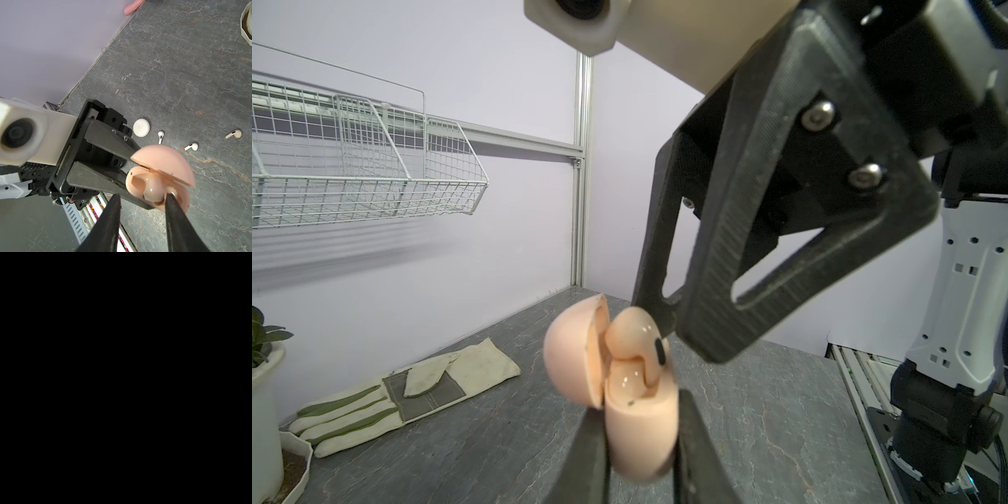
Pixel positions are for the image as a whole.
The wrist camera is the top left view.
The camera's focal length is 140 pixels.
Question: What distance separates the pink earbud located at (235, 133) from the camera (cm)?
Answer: 29.6 cm

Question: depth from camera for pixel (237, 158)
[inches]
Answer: 11.4 in

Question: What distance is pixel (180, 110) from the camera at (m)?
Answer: 0.372 m

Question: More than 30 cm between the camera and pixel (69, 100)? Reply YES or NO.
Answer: YES

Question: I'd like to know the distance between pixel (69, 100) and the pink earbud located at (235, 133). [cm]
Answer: 55.9 cm

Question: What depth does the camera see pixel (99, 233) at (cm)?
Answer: 6.8 cm

